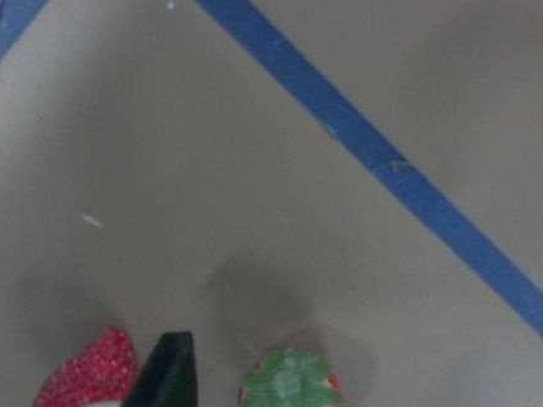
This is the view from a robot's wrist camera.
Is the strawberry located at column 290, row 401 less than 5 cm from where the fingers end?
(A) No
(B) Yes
B
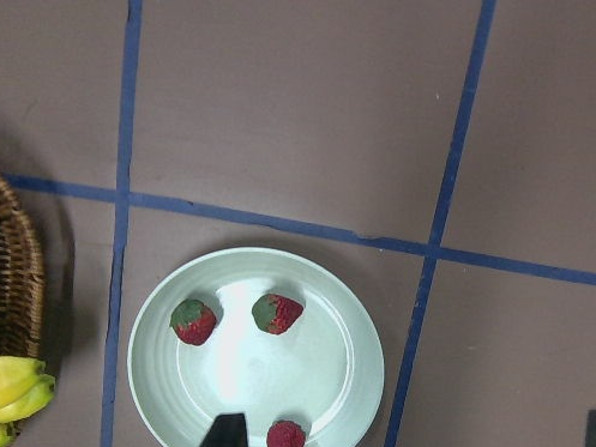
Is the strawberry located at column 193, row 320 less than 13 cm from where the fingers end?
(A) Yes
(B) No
B
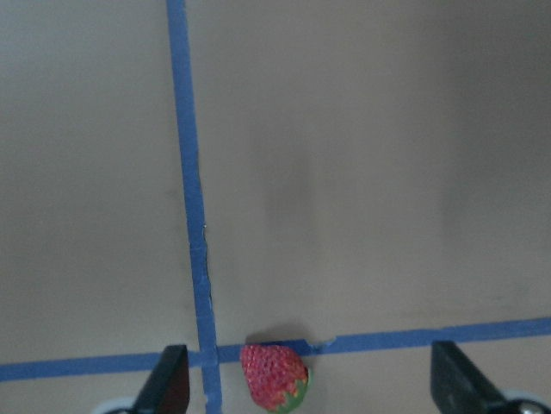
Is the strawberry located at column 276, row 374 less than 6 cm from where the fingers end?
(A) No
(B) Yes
B
